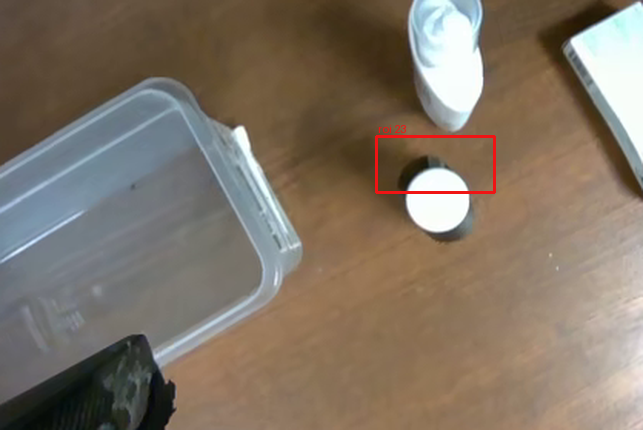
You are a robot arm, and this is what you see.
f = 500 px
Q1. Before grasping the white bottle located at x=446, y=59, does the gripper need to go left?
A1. no

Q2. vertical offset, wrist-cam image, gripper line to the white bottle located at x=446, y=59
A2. up 1.0 inches

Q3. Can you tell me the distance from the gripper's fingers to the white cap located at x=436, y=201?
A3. approximately 5.7 inches

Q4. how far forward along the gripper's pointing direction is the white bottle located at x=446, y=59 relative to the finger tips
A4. approximately 6.4 inches

